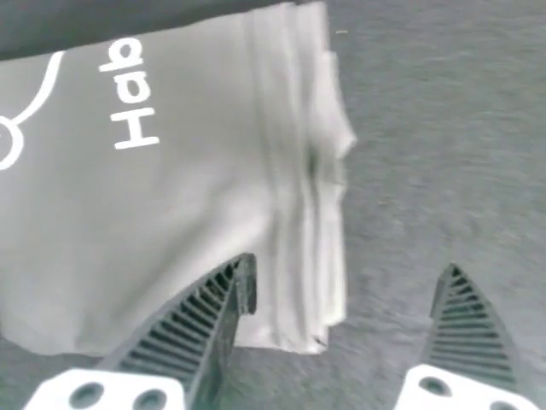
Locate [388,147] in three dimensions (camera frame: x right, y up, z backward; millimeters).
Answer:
(61, 27, -198)

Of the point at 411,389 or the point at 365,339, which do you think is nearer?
the point at 411,389

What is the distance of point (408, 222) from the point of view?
0.20 m

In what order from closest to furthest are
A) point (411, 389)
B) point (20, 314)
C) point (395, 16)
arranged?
point (411, 389) < point (395, 16) < point (20, 314)

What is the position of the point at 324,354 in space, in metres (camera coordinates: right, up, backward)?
(0.031, -0.084, -0.212)

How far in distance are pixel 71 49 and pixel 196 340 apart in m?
0.19

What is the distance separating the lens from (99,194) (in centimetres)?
21.8

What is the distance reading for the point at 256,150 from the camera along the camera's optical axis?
0.668 ft

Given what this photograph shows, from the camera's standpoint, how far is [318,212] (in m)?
0.20

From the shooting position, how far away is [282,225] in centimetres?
20.3

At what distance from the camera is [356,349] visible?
0.21 meters

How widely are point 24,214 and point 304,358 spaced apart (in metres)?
0.18

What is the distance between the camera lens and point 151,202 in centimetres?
21.3

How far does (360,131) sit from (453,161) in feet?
0.16

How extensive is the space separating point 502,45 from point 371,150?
7.6cm

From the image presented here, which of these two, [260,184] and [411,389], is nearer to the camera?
[411,389]

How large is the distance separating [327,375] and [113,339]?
121mm

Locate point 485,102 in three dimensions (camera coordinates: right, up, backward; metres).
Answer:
(0.104, 0.046, -0.188)

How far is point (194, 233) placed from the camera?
20.9 cm

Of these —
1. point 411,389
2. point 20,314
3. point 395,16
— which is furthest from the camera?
point 20,314

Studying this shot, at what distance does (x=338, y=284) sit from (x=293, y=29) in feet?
0.43

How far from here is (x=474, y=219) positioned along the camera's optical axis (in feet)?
0.64
